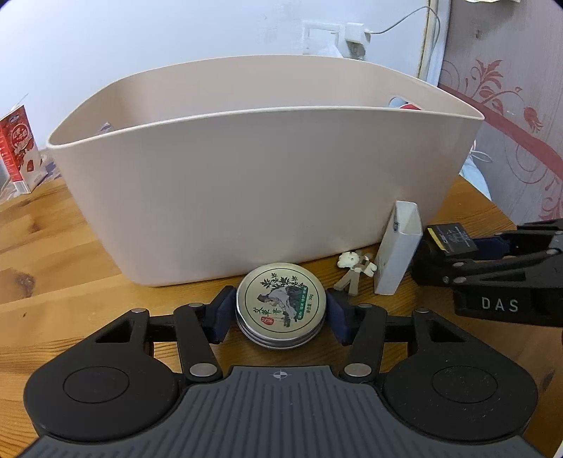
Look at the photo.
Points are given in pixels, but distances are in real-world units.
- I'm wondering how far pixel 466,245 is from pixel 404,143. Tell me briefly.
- Roughly 100 millimetres.
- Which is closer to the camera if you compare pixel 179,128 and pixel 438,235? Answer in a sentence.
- Pixel 179,128 is closest.
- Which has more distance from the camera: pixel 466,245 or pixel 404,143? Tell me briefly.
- Looks like pixel 466,245.
